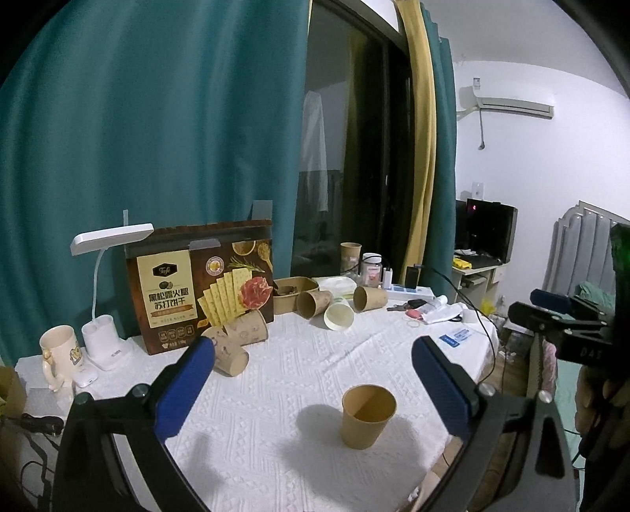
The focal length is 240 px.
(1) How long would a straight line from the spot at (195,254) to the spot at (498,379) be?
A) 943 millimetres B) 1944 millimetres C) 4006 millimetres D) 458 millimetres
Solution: B
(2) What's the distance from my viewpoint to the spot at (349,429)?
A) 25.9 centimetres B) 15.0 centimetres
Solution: A
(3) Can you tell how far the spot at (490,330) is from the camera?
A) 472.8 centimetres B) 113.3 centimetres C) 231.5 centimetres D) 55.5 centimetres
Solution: D
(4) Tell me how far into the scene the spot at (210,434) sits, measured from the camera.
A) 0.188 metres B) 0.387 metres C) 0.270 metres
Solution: C
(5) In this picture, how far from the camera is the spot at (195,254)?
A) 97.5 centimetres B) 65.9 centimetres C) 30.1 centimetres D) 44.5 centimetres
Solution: D
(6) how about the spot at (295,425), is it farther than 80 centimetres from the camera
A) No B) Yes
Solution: A
